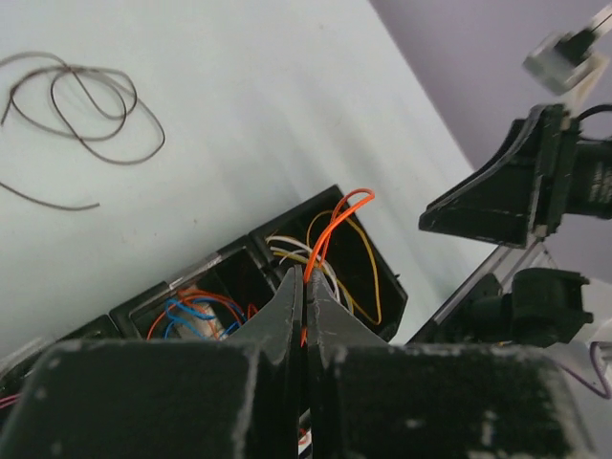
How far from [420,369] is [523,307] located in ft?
1.581

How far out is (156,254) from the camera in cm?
34.6

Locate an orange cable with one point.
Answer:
(338, 220)

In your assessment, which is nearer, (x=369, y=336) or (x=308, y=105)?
(x=369, y=336)

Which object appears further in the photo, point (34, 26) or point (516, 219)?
point (34, 26)

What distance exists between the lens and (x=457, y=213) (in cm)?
29.3

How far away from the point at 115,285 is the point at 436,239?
0.447 m

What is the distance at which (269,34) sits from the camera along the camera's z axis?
1.728 ft

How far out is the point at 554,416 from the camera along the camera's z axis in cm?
3.1

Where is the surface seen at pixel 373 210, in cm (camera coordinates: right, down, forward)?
(8.9, -3.0, 52.2)

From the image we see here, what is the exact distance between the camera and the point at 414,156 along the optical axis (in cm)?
61.8

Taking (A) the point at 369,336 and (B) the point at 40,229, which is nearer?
(A) the point at 369,336

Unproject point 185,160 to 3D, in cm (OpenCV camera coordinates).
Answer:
(-13.1, -7.7, 39.5)

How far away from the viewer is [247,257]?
0.315 m

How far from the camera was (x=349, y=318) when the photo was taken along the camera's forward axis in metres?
0.093

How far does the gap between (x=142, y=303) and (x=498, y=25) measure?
28.27 inches

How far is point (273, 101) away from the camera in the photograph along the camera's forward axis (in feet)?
1.602

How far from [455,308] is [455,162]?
286mm
